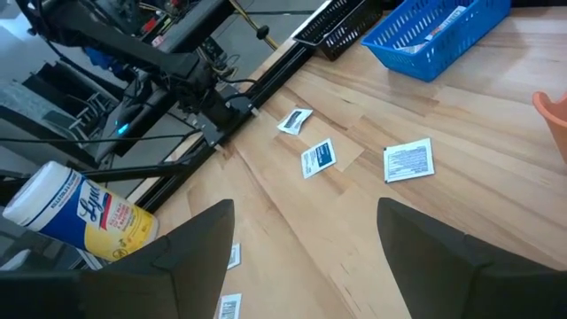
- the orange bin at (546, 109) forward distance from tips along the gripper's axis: 8.3 centimetres
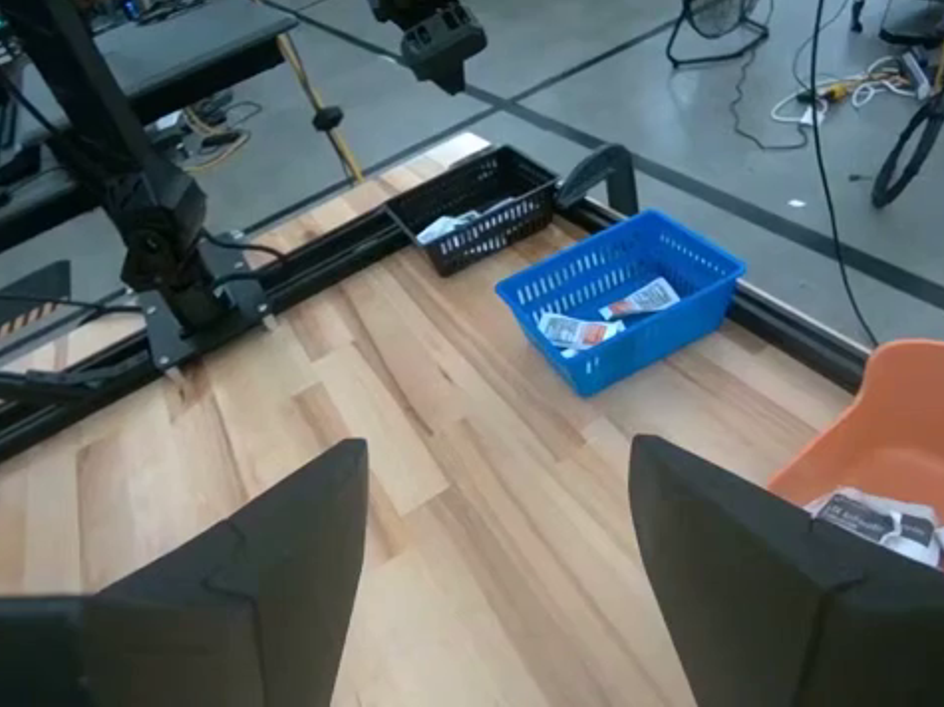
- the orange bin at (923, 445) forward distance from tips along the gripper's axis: 23.1 centimetres
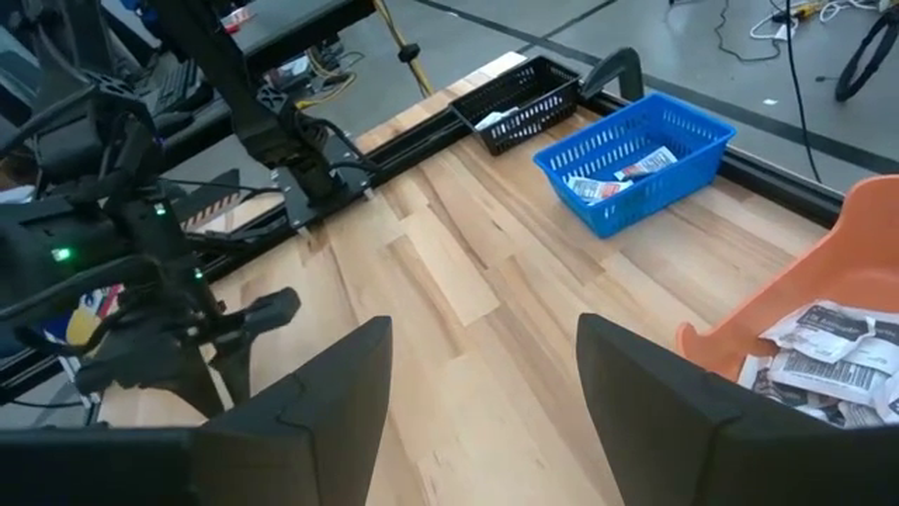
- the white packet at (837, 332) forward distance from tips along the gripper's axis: 16.1 centimetres
